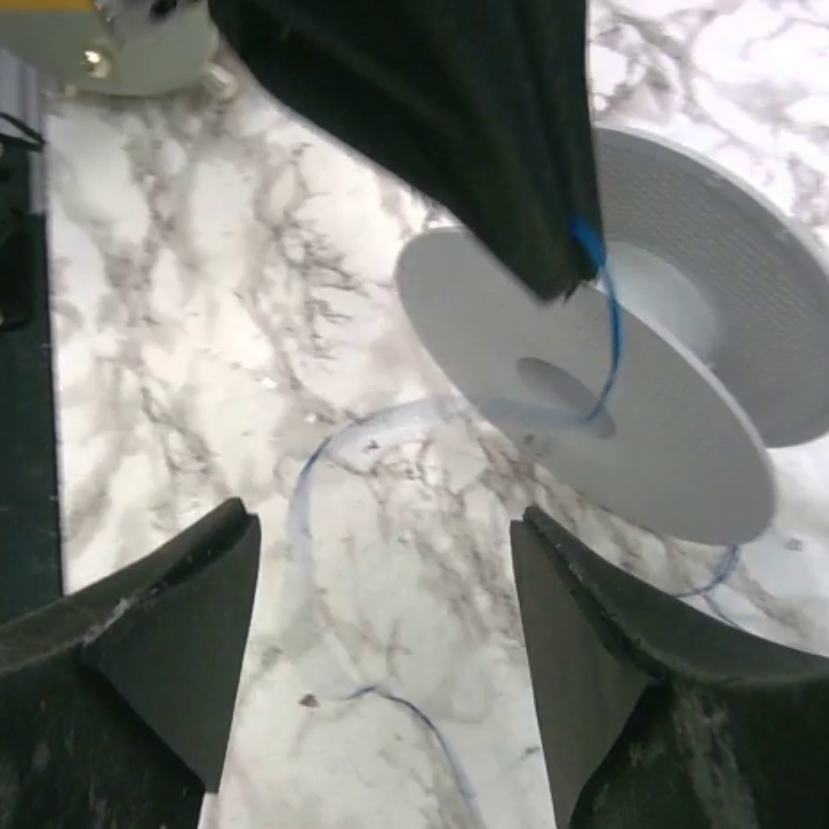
distance from fingertips to the perforated disc located at (x=675, y=458)? Report lengths in cm.
17.1 centimetres

Where along the depth axis is the spool located at (x=742, y=354), counting from the camera? Report lengths in cm.
30.5 centimetres

Must the jaws be moved left so they line up with the spool located at (x=742, y=354)?
no

